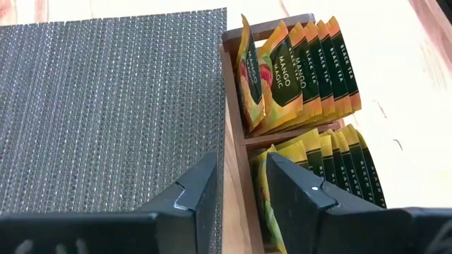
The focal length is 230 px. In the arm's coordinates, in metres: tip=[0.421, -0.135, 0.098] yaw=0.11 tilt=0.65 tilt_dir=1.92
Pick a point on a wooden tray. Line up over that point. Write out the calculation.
Wooden tray: pixel (239, 151)
Going straight down, the gripper lands at: (253, 174)
Gap right in the picture ≈ -0.009 m
Gap up in the picture ≈ 0.016 m
Picture right, in the arm's axes = (cos(yaw), sin(yaw)) = (cos(0.11), sin(0.11)) = (0.994, 0.110)
Picture up, in the arm's axes = (-sin(yaw), cos(yaw)) = (-0.110, 0.994)
Move = gap right × picture right + gap up × picture up = -0.009 × (0.994, 0.110) + 0.016 × (-0.110, 0.994) = (-0.011, 0.015) m
New position = tip + move = (0.421, -0.135) + (-0.011, 0.015) = (0.410, -0.120) m
Length of the move = √((-0.011)² + 0.015²) = 0.019 m
Lined up already (within 0.02 m)? 0.019 < 0.02, so yes
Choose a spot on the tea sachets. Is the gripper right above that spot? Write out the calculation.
Tea sachets: pixel (300, 70)
Going straight down, the gripper lands at: (253, 174)
Gap right in the picture ≈ 0.034 m
Gap up in the picture ≈ 0.066 m
Picture right, in the arm's axes = (cos(yaw), sin(yaw)) = (cos(0.11), sin(0.11)) = (0.994, 0.110)
Picture up, in the arm's axes = (-sin(yaw), cos(yaw)) = (-0.110, 0.994)
Move = gap right × picture right + gap up × picture up = 0.034 × (0.994, 0.110) + 0.066 × (-0.110, 0.994) = (0.027, 0.069) m
New position = tip + move = (0.421, -0.135) + (0.027, 0.069) = (0.448, -0.066) m
Length of the move = √(0.027² + 0.069²) = 0.074 m
Lined up (within 0.02 m)? 0.074 ≥ 0.02, so no
